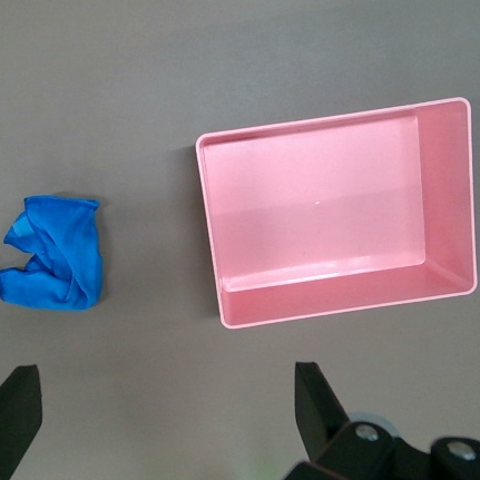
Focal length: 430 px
From the image, the width of the pink bin is estimated at 0.334 m.
From the lens, the blue fabric wad is about 0.582 m away.
